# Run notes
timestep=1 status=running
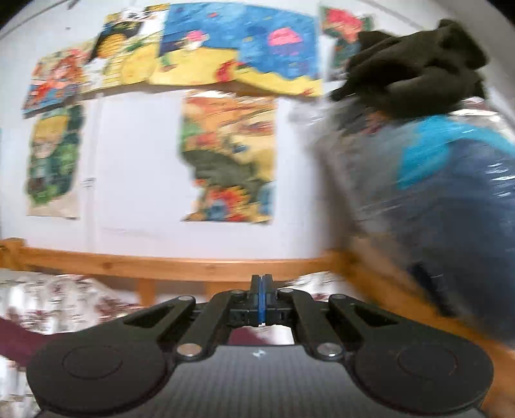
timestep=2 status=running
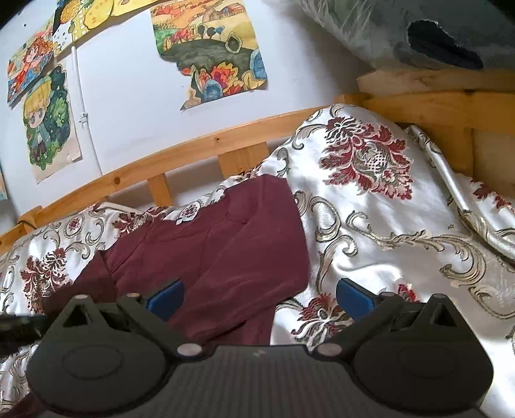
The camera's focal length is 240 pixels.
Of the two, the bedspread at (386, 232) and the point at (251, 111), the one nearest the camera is the bedspread at (386, 232).
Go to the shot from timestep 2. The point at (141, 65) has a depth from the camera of 19.0 inches.
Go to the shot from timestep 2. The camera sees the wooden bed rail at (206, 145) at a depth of 20.6 inches.
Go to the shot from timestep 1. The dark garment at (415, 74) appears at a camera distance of 11.4 inches.
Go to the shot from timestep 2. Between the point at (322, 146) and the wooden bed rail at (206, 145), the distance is 11.1 inches.
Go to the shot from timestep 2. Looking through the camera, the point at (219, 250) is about 12.9 inches away.
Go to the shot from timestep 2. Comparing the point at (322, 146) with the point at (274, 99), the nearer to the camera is the point at (322, 146).
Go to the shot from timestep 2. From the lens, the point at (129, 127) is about 21.5 inches away.
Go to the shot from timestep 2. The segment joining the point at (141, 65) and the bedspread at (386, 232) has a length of 27.0 inches.
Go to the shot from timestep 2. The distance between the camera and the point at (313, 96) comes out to 21.9 inches.
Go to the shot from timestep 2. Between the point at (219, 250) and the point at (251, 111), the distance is 15.9 inches.
